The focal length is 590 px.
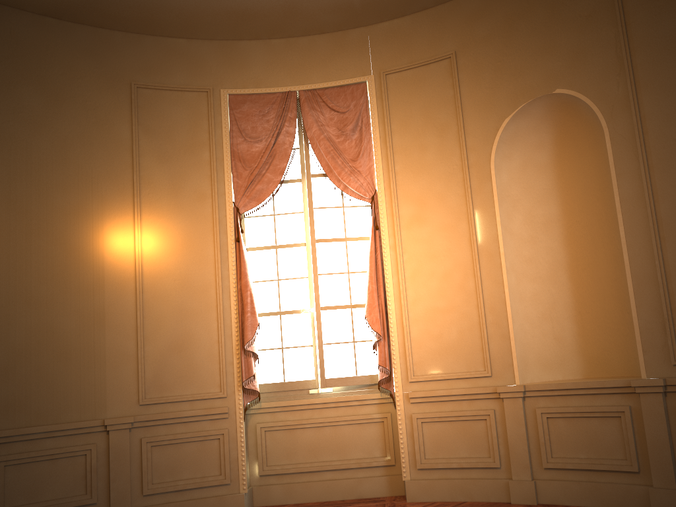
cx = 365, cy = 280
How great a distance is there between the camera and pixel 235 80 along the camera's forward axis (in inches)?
215

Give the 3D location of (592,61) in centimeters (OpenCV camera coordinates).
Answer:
(171, -165, 440)

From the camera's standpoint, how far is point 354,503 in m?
4.93

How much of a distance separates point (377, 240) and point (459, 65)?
1.68 metres

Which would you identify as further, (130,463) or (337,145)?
(337,145)

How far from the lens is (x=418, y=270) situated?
5.04 m

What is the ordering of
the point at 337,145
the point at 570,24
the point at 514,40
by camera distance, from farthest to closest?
the point at 337,145
the point at 514,40
the point at 570,24

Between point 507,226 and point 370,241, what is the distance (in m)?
1.17

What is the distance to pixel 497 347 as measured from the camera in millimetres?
4706

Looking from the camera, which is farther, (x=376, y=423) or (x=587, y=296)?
(x=376, y=423)

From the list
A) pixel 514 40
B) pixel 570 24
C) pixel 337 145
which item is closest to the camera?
pixel 570 24

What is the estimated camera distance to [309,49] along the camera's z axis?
552cm

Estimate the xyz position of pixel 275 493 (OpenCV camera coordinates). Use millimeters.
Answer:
(-782, 1861, 5116)

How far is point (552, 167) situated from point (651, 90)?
3.56 feet

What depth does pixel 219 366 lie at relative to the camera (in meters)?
5.02

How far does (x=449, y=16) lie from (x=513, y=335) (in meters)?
2.86

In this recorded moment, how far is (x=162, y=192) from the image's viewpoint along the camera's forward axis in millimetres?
5132

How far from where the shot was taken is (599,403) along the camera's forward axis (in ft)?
13.9

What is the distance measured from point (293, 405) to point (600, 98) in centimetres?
353

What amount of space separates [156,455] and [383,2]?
4.30 meters

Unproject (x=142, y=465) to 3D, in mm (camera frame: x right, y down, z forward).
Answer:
(-1788, 1481, 4700)

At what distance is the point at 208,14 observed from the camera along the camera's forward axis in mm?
5105

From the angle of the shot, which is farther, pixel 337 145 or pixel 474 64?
pixel 337 145
